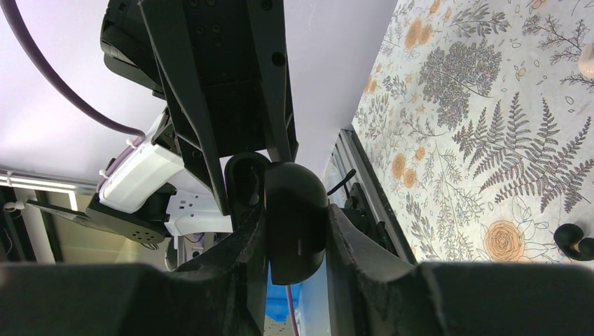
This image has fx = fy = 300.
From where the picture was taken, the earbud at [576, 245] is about 0.21 m away.
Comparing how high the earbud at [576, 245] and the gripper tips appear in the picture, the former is lower.
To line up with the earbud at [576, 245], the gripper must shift right.
